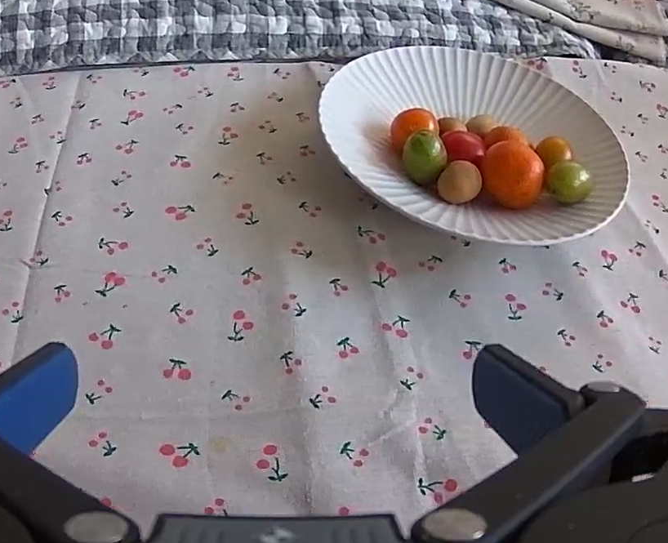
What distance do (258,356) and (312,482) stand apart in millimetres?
73

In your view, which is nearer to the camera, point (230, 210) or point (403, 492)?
point (403, 492)

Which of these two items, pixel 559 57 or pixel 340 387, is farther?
pixel 559 57

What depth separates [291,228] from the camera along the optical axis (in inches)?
14.29

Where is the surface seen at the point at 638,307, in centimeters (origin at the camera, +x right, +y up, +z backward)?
(19.2, -2.6, -35.0)

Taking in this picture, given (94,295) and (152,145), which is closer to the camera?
(94,295)

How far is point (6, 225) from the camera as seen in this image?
339mm

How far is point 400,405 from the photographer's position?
0.293m

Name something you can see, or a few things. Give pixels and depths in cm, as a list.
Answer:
- cherry-print cloth (161, 278): 33.1 cm
- white ribbed bowl (364, 97): 41.8 cm

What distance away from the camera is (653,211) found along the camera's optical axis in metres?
0.414

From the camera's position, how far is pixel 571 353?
1.051ft

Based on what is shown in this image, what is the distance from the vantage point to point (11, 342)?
288 millimetres

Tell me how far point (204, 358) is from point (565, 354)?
0.194m

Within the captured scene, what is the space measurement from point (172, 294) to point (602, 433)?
27.5 cm

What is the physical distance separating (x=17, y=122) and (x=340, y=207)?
0.256 meters

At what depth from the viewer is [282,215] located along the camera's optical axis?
1.213ft

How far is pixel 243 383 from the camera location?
0.294 meters

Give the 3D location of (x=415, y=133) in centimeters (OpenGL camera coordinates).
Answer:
(5.1, 8.4, -36.7)
